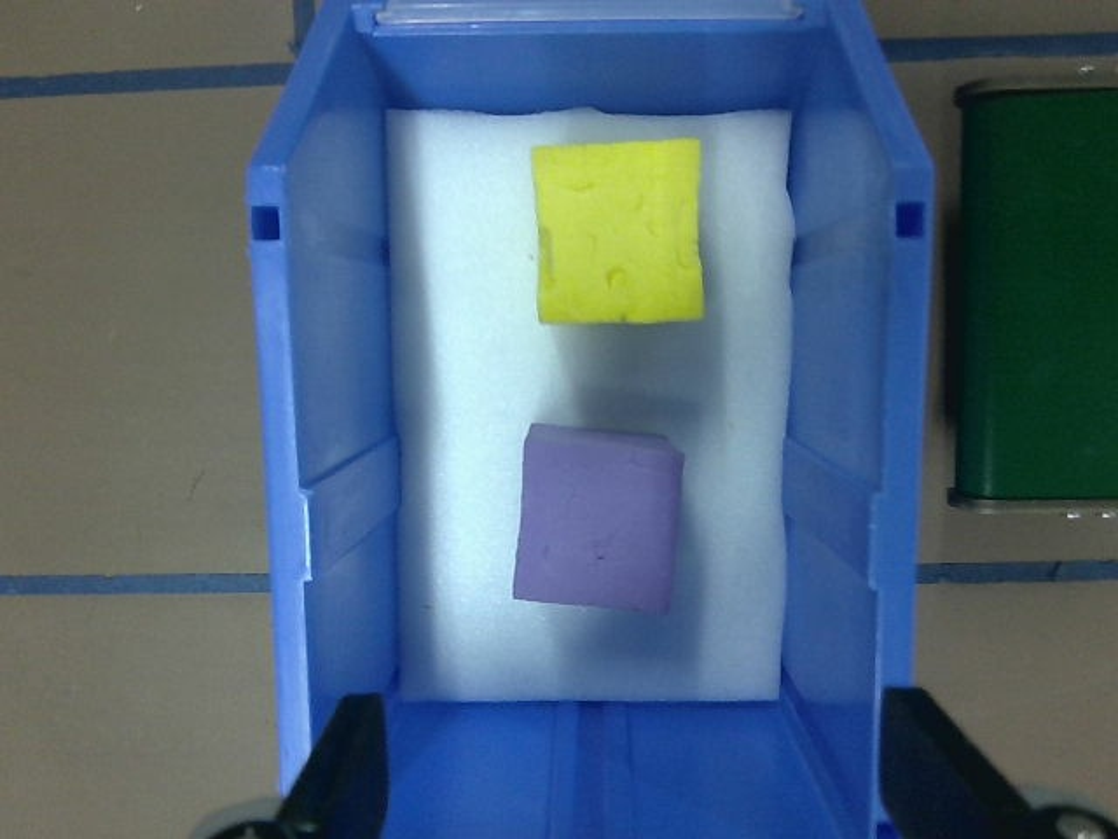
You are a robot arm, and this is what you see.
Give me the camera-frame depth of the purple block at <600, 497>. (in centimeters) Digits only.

30.1

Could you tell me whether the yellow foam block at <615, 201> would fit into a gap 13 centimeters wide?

Yes.

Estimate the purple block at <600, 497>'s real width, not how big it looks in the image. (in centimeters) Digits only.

5.8

